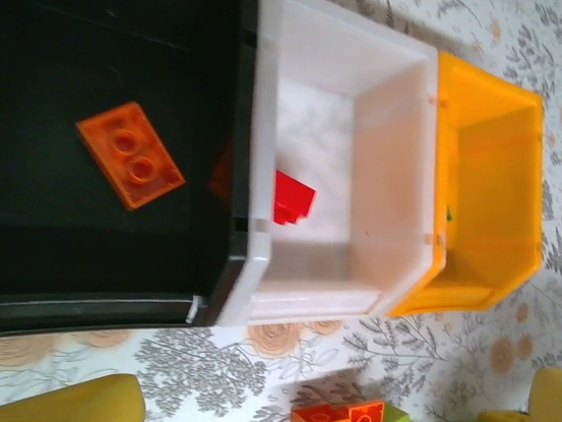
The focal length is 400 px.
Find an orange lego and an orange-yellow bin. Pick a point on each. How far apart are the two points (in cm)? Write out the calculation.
Orange lego: pixel (120, 137), depth ≈ 20.7 cm
Orange-yellow bin: pixel (489, 146), depth ≈ 34.3 cm
Difference across the image ≈ 25.1 cm
Depth difference = 34.3 - 20.7 = 13.6 cm
Total distance = sqrt(difference across the image^2 + depth difference^2) = sqrt(25.1^2 + 13.6^2) = 28.5 cm
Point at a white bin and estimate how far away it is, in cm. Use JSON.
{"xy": [349, 96], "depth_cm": 30.7}
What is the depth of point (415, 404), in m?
0.35
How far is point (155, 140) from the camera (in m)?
0.21
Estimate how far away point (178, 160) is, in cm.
24.1
